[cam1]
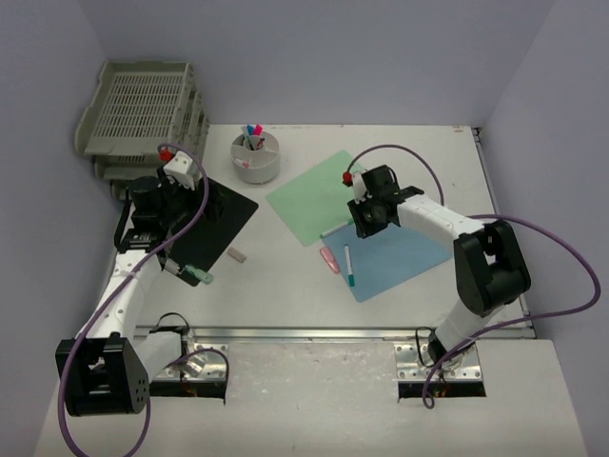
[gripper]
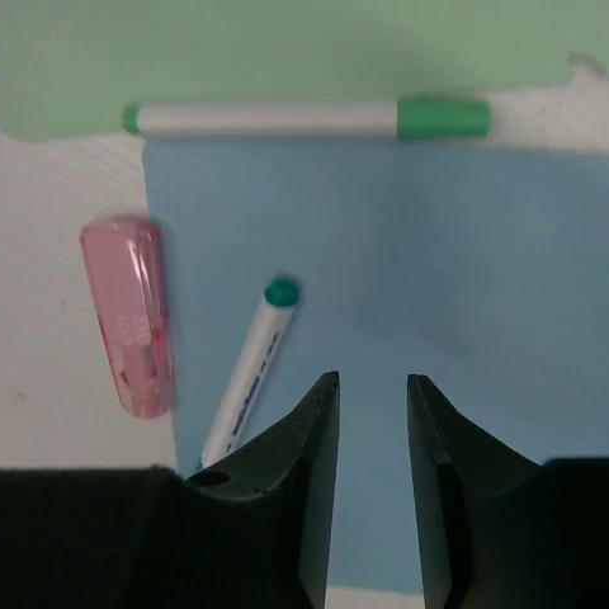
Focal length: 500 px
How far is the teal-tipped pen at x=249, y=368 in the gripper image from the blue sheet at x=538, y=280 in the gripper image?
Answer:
~12cm
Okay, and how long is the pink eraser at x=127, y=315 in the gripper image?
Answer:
~8cm
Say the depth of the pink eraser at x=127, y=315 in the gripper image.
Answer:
~19cm
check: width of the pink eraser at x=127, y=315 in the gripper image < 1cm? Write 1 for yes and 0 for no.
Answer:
0
